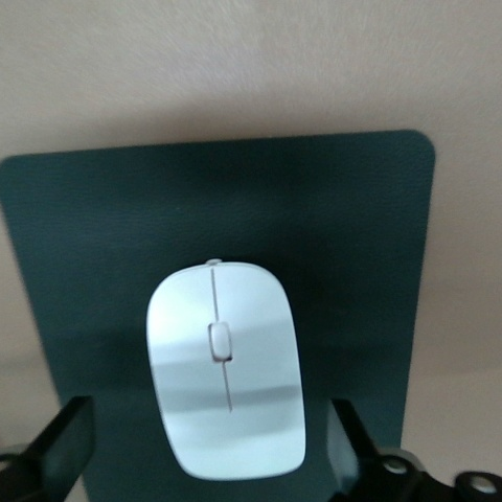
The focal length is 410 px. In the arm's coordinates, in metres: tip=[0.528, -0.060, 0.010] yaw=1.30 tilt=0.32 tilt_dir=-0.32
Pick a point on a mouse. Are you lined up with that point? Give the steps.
Mouse: at (224, 356)
Where the gripper would land: (212, 400)
Gap right in the picture ≈ 0.006 m
Gap up in the picture ≈ 0.021 m
Picture right, in the arm's axes = (cos(yaw), sin(yaw)) = (cos(1.30), sin(1.30)) = (0.267, 0.964)
Picture up, in the arm's axes = (-sin(yaw), cos(yaw)) = (-0.964, 0.267)
Move = gap right · picture right + gap up · picture up = 0.006 · (0.267, 0.964) + 0.021 · (-0.964, 0.267) = (-0.019, 0.011) m
Goal = tip + move = (0.528, -0.060) + (-0.019, 0.011) = (0.509, -0.049) m
Length of the move = √((-0.019)² + 0.011²) = 0.022 m
Lined up (within 0.02 m)? 0.022 ≥ 0.02, so no
